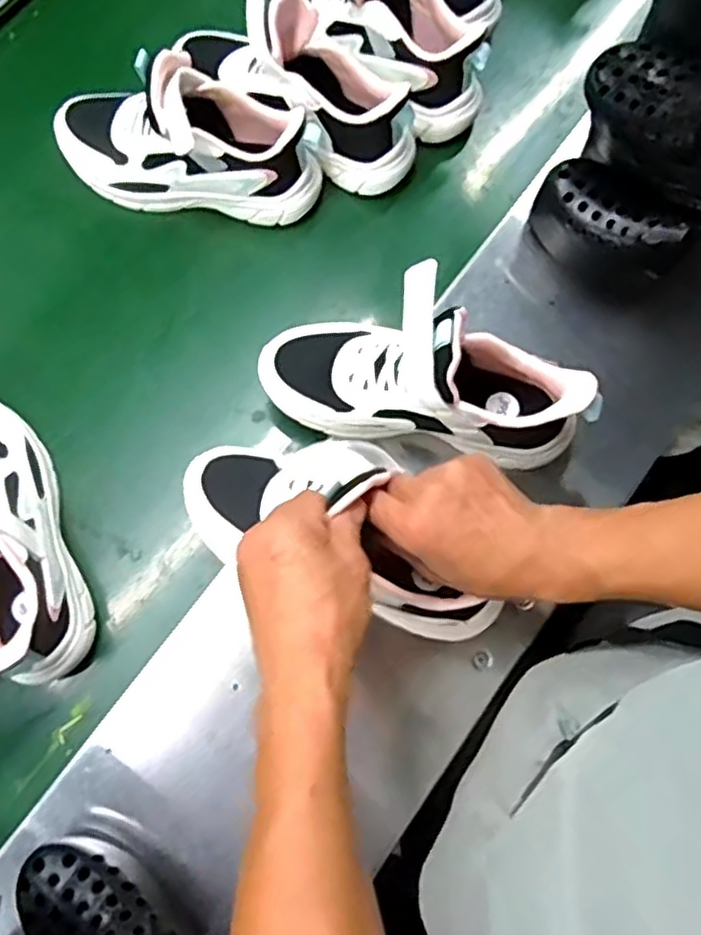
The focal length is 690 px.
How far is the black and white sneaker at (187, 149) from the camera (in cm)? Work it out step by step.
Edge pixels: (52, 127), (318, 160)
Physical size across the line of sight ≈ 25.0 cm
Size in the image = √((318 − 52)² + (160 − 127)²) = 268 px
Depth = focal length × physical size ÷ size in the image = 690 × 25.0 ÷ 268 = 64.4 cm
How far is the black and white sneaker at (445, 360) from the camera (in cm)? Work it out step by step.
Edge pixels: (257, 375), (595, 375)
Physical size across the line of sight ≈ 25.9 cm
Size in the image = 595 − 257 = 338 px
Depth = focal length × physical size ÷ size in the image = 690 × 25.9 ÷ 338 = 52.9 cm
